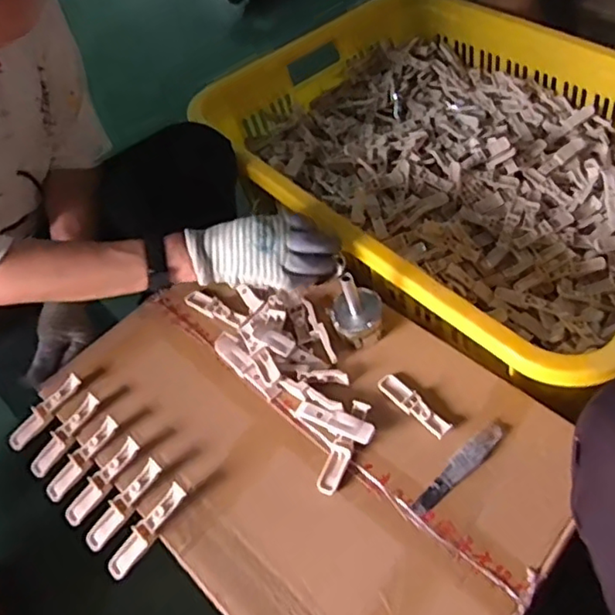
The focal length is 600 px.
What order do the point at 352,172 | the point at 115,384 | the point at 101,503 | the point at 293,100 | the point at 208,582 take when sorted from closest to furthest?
1. the point at 208,582
2. the point at 101,503
3. the point at 115,384
4. the point at 352,172
5. the point at 293,100

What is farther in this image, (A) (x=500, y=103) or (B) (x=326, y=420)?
(A) (x=500, y=103)

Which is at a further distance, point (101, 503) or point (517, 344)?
point (101, 503)

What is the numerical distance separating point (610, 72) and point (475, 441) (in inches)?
27.67

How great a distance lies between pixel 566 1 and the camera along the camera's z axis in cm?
129.8

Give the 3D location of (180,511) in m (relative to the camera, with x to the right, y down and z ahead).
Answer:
(-0.126, 0.209, 0.679)

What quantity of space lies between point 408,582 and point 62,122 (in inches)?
29.62

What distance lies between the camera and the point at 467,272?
0.87 meters

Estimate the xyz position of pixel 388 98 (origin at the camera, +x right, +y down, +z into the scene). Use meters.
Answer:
(0.161, -0.409, 1.136)

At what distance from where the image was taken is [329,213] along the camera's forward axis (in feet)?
2.63

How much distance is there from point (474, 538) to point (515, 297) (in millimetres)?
374

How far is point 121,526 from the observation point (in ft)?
2.25

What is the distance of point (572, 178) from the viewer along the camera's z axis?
0.92 m

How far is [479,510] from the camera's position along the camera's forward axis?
23.73 inches

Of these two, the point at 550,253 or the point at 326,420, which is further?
the point at 550,253

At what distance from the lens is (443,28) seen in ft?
3.96

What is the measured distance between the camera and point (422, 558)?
59.5 cm

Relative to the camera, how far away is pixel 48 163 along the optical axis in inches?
36.97

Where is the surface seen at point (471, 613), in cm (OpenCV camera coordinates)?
(15.2, 27.4, 55.9)

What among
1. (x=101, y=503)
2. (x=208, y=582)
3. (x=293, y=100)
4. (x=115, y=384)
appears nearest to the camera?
(x=208, y=582)

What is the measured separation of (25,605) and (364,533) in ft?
2.16

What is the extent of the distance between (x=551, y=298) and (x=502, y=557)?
40.0 cm

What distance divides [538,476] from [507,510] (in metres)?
0.05
